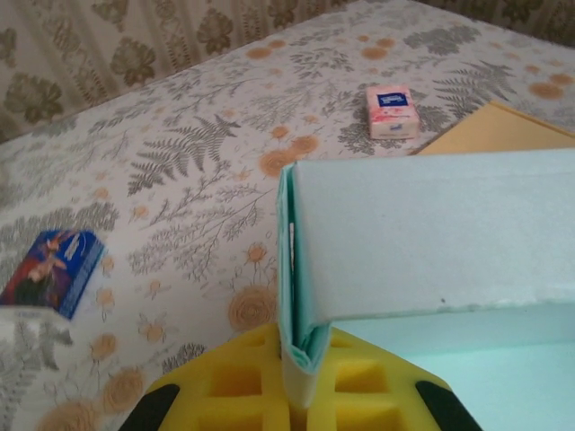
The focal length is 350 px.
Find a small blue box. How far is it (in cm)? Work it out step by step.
Pixel: (50, 278)
Edge pixels: (31, 316), (71, 230)
Apparent size = √((71 − 31)² + (316 − 230)²) = 95 px
Real size ≈ 7.5 cm
Depth = focal length × real size ÷ apparent size = 350 × 7.5 ÷ 95 = 27.6 cm
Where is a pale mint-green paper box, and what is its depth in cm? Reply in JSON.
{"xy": [434, 256], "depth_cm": 5.5}
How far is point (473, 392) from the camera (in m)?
0.133
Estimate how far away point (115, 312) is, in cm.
28.4
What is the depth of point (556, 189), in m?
0.067
